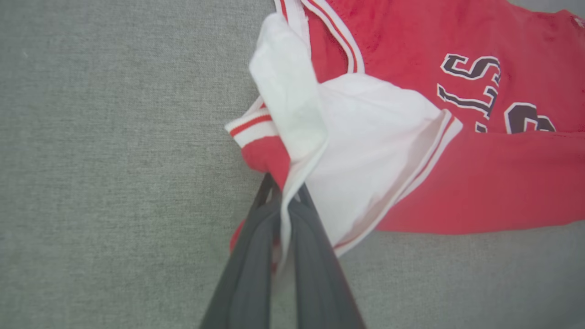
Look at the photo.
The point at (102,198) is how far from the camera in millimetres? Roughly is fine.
Around 124 mm
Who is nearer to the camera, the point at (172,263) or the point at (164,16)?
The point at (172,263)
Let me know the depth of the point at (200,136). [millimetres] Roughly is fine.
Around 142 mm
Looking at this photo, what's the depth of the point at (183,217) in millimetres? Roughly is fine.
Around 131 mm
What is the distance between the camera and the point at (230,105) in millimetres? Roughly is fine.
Around 150 mm
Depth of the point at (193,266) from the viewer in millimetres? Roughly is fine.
Around 128 mm
